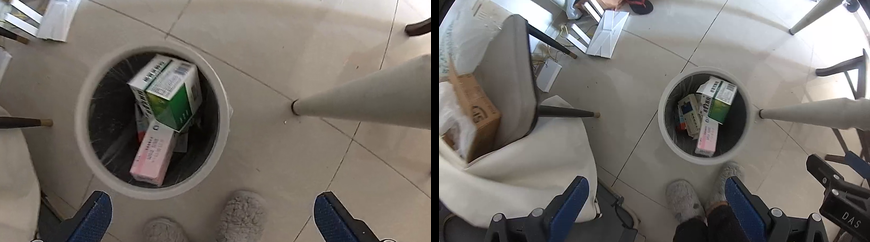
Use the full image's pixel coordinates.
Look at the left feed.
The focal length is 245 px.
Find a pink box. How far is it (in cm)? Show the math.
Pixel: (151, 154)
Opposite edges: (139, 147), (170, 159)
Size in pixels = √((170 - 139)² + (159 - 147)²) = 33 px
Real size ≈ 5.5 cm
Depth = focal length · real size / size in pixels = 245 · 5.5 / 33 = 40.8 cm
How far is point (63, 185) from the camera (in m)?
0.636
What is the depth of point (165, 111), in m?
0.356
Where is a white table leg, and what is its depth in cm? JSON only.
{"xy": [391, 97], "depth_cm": 20.9}
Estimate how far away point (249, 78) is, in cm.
61.3
